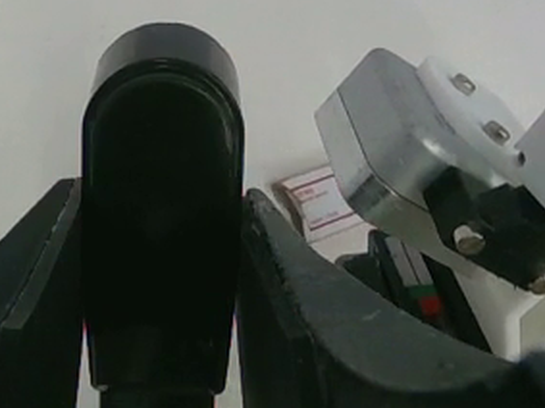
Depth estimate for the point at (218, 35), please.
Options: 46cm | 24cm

46cm

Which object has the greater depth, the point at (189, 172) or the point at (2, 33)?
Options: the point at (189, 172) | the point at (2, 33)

the point at (2, 33)

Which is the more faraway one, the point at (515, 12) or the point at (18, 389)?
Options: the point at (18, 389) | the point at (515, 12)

the point at (515, 12)

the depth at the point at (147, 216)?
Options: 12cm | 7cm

12cm

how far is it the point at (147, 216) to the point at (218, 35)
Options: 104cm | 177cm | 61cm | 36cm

36cm

